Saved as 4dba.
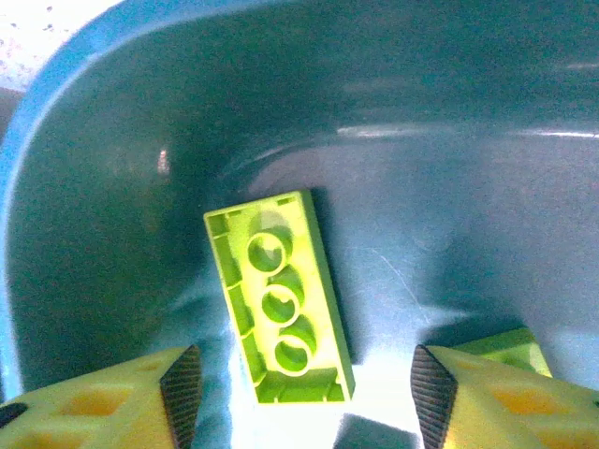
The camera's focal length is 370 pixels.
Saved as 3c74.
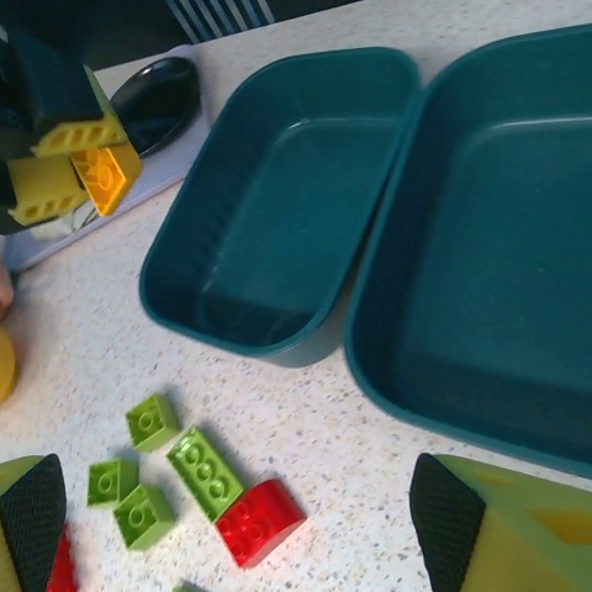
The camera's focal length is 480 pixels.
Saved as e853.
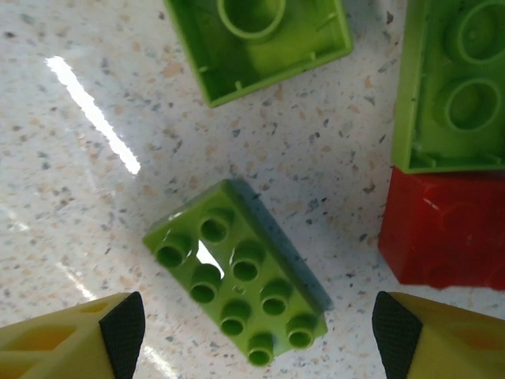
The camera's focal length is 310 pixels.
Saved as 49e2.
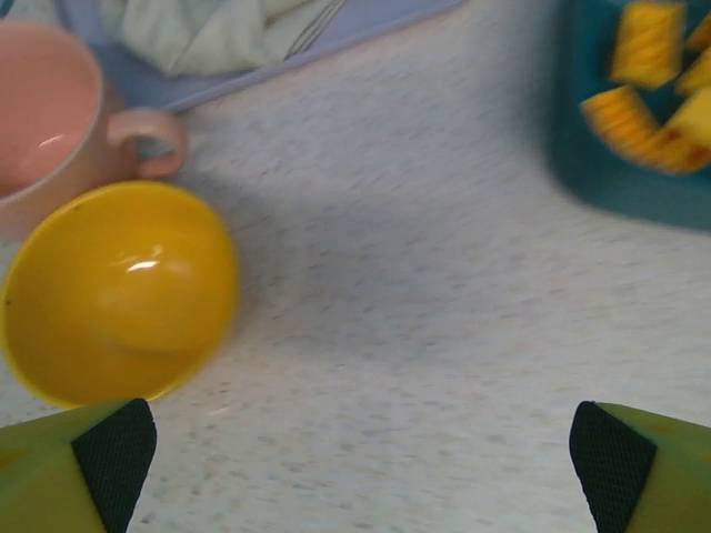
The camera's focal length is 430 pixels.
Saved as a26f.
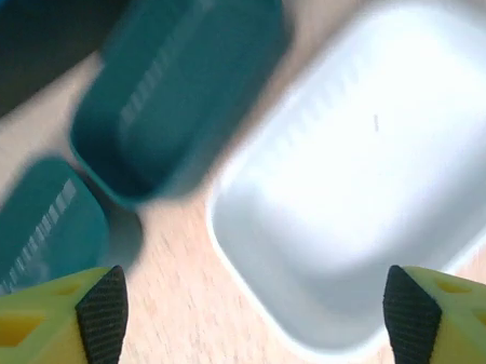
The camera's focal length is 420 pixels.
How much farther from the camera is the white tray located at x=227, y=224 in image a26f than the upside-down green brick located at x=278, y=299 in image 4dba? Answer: 8.9 in
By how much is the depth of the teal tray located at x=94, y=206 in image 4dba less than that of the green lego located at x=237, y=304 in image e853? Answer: 0.9 in
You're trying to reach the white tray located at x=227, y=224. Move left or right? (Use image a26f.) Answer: Left
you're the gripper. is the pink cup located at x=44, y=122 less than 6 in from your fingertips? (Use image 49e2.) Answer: No
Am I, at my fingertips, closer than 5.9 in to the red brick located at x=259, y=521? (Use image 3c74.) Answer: No
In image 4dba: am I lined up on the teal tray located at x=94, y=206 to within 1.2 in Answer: No
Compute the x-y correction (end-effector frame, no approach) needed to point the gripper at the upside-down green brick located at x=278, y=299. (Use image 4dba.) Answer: Left by 0.3 in / up by 0.1 in
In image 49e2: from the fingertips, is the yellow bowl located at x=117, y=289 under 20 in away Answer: Yes
